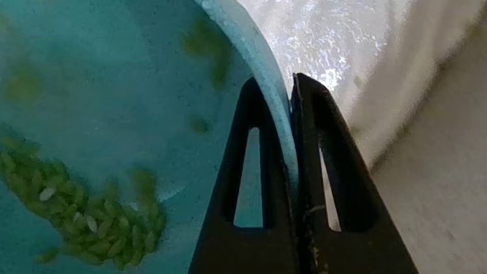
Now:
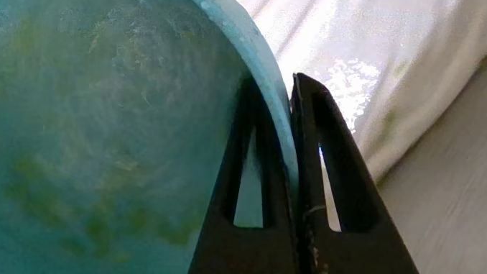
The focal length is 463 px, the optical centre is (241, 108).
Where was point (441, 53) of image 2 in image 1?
[398, 62]
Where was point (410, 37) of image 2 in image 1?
[365, 48]
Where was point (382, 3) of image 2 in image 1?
[333, 17]
